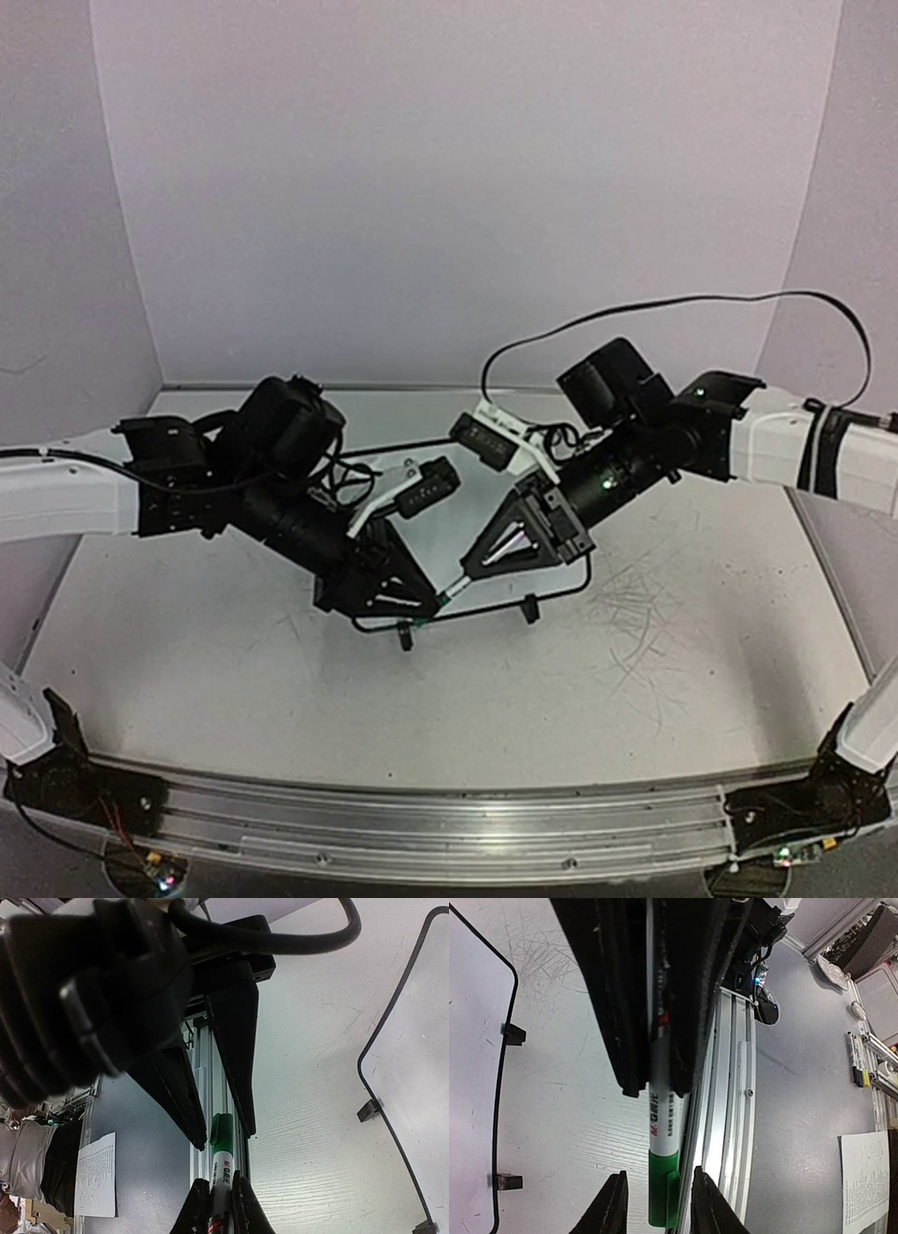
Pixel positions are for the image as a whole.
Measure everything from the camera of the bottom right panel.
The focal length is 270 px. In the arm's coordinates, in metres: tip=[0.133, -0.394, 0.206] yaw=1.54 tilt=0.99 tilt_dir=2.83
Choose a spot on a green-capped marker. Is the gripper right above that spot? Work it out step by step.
Green-capped marker: pixel (662, 1131)
Where the gripper would land: (663, 1182)
Error right in the image ≈ -0.009 m
Error up in the image ≈ 0.017 m
Image right, in the arm's axes = (cos(yaw), sin(yaw)) = (cos(1.54), sin(1.54)) = (0.031, 1.000)
Image up, in the arm's axes = (-sin(yaw), cos(yaw)) = (-1.000, 0.031)
Move = error right · image right + error up · image up = -0.009 · (0.031, 1.000) + 0.017 · (-1.000, 0.031) = (-0.017, -0.008) m
Target = tip + move = (0.133, -0.394) + (-0.017, -0.008) = (0.116, -0.402) m
Length of the move = √((-0.017)² + (-0.008)²) = 0.019 m
Lined up (within 0.02 m)? 0.019 < 0.02, so yes
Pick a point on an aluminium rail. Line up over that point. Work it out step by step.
Aluminium rail: pixel (732, 1099)
Where the gripper would land: (663, 1182)
Error right in the image ≈ 0.181 m
Error up in the image ≈ 0.105 m
Image right, in the arm's axes = (cos(yaw), sin(yaw)) = (cos(1.54), sin(1.54)) = (0.031, 1.000)
Image up, in the arm's axes = (-sin(yaw), cos(yaw)) = (-1.000, 0.031)
Move = error right · image right + error up · image up = 0.181 · (0.031, 1.000) + 0.105 · (-1.000, 0.031) = (-0.099, 0.184) m
Target = tip + move = (0.133, -0.394) + (-0.099, 0.184) = (0.034, -0.210) m
Length of the move = √((-0.099)² + 0.184²) = 0.209 m
Lined up already (within 0.02 m)? 0.209 ≥ 0.02, so no
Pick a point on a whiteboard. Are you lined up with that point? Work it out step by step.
Whiteboard: pixel (457, 1060)
Where the gripper would land: (663, 1182)
Error right in the image ≈ -0.142 m
Error up in the image ≈ 0.080 m
Image right, in the arm's axes = (cos(yaw), sin(yaw)) = (cos(1.54), sin(1.54)) = (0.031, 1.000)
Image up, in the arm's axes = (-sin(yaw), cos(yaw)) = (-1.000, 0.031)
Move = error right · image right + error up · image up = -0.142 · (0.031, 1.000) + 0.080 · (-1.000, 0.031) = (-0.084, -0.140) m
Target = tip + move = (0.133, -0.394) + (-0.084, -0.140) = (0.049, -0.534) m
Length of the move = √((-0.084)² + (-0.140)²) = 0.163 m
Lined up (within 0.02 m)? 0.163 ≥ 0.02, so no
